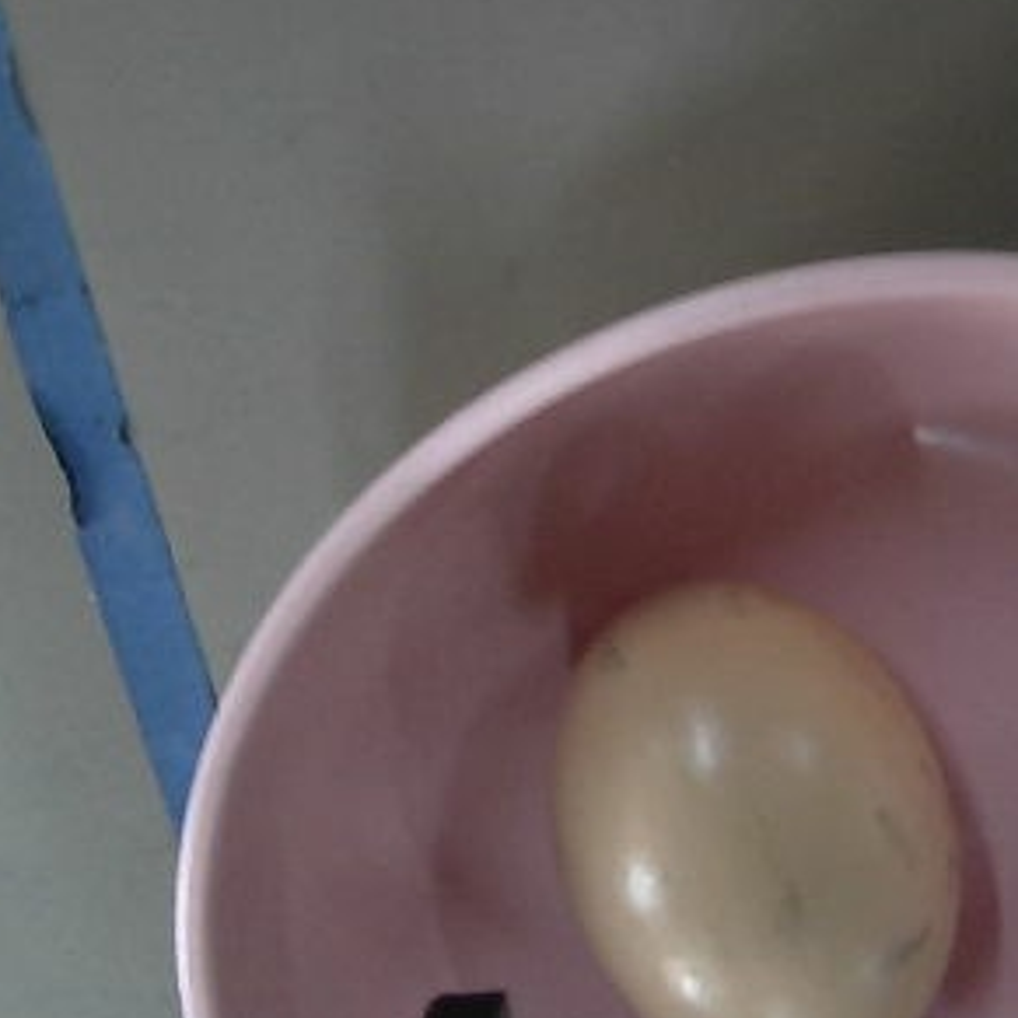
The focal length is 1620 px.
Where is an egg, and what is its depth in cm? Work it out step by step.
Pixel: (750, 795)
Endpoints: (557, 836), (956, 836)
Apparent span = 956 − 557 = 399 px
Physical span ≈ 4.2 cm
Depth = focal length × physical span ÷ apparent span = 1620 × 4.2 ÷ 399 = 17.1 cm
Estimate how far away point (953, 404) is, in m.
0.166
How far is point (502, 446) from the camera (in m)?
0.131
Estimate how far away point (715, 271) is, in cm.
17.7
